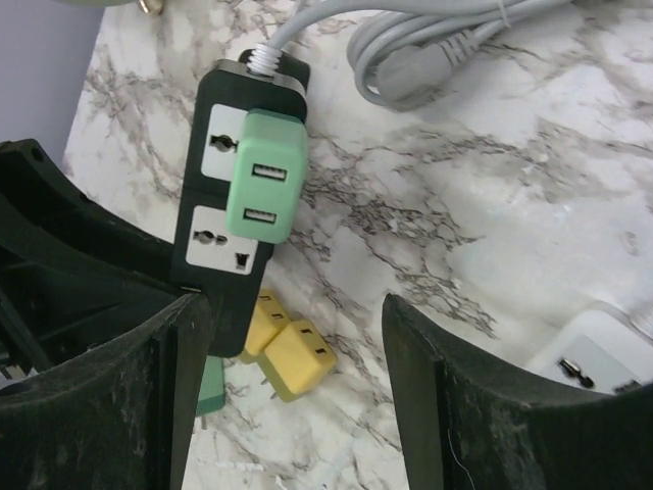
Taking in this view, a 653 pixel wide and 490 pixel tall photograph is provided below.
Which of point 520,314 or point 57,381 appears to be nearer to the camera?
point 57,381

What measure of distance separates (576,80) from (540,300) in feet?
0.388

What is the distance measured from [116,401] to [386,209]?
0.785 feet

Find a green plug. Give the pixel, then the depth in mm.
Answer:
[266, 176], 159 mm

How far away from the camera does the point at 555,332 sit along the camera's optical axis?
0.786 ft

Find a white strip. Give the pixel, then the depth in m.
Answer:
(594, 352), 0.203 m

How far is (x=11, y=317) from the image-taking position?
0.196 meters

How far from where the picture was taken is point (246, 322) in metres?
0.244

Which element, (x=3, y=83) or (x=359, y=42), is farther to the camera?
(x=3, y=83)

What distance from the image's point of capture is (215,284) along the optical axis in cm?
23.2

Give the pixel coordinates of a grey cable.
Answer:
(425, 41)

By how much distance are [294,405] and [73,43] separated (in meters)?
0.515

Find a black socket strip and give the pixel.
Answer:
[223, 291]

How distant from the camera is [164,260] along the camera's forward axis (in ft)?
0.817

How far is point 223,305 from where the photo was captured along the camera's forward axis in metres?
0.238

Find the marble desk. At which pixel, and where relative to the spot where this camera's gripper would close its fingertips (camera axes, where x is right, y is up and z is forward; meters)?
[507,204], offset (0.114, 0.043, 0.106)

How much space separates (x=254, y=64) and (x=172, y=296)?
119mm

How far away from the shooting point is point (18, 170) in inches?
8.51

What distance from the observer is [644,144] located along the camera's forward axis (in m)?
0.219

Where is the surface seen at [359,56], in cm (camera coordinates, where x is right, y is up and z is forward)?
(2.0, 11.3, 26.6)

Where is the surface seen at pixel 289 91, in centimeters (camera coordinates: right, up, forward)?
(-1.6, 6.6, 18.9)

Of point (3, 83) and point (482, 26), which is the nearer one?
point (482, 26)
